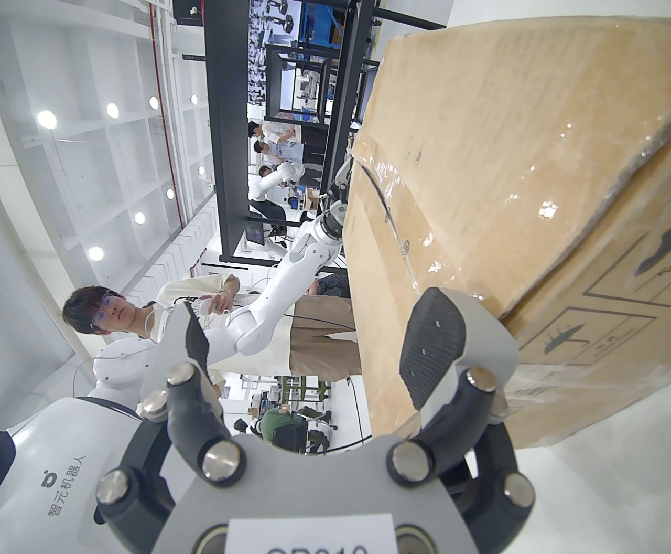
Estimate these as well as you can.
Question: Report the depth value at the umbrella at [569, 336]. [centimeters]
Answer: 8.0 cm.

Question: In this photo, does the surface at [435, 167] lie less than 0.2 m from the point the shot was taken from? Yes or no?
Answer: Yes.

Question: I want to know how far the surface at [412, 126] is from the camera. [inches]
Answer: 6.3 in.

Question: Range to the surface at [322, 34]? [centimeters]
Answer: 255.4 cm.

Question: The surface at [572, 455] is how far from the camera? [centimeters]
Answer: 18.8 cm.

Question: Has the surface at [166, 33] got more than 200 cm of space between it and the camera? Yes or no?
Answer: Yes.

